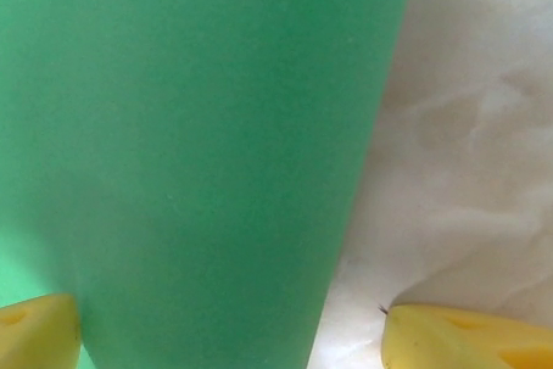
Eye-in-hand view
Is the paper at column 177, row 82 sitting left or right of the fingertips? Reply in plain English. Left, I think.
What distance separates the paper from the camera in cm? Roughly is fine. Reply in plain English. 8 cm or so.
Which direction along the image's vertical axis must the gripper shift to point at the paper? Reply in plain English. Go up to aim at the paper.
